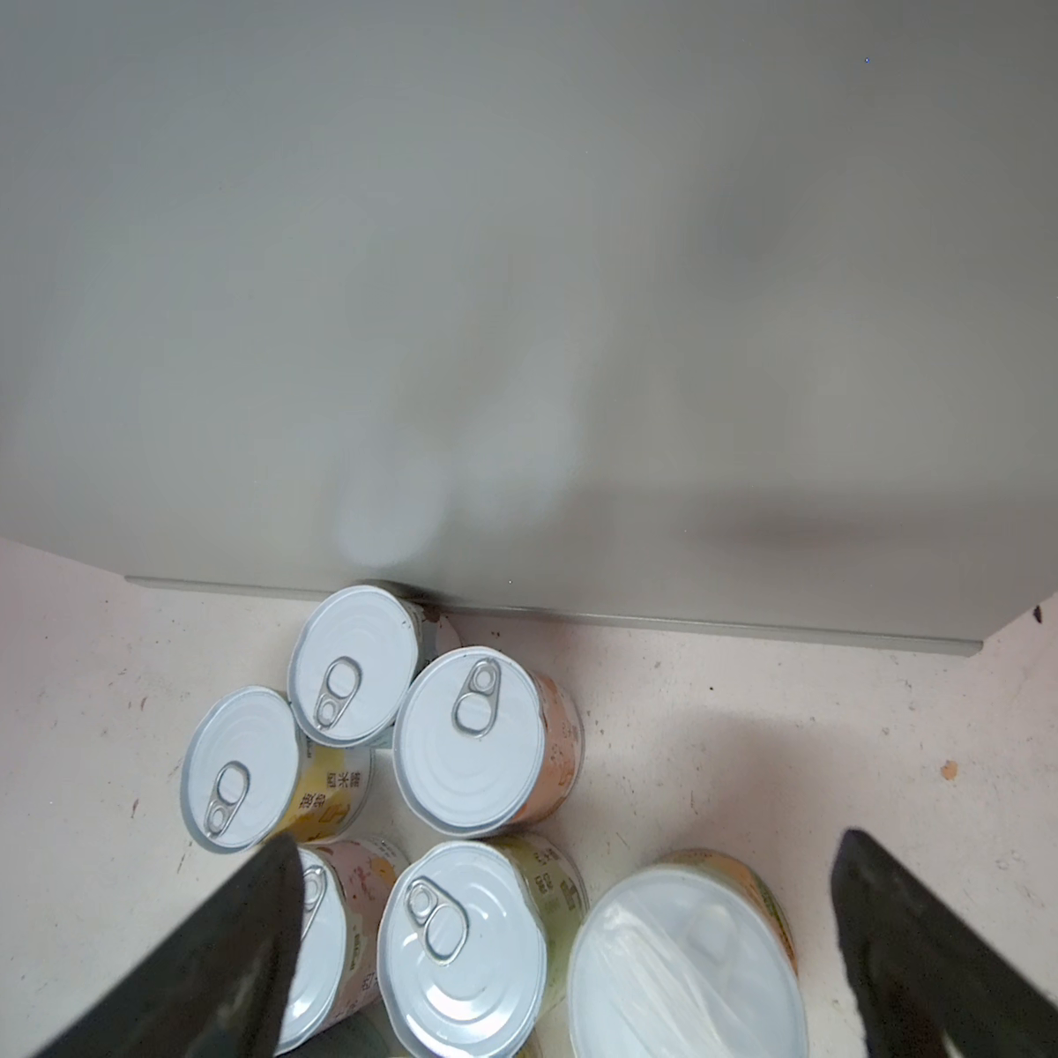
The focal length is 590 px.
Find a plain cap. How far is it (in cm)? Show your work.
Position in the image: (689, 960)
Opposite edges: (570, 961), (788, 961)
Size in the image = 788 - 570 = 218 px
Actual size ≈ 7.0 cm
Distance from the camera = focal length · actual size / size in the image = 590 · 7.0 / 218 = 18.9 cm
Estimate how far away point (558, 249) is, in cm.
8.4
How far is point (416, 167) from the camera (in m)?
0.07
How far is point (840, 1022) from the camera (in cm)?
23.8
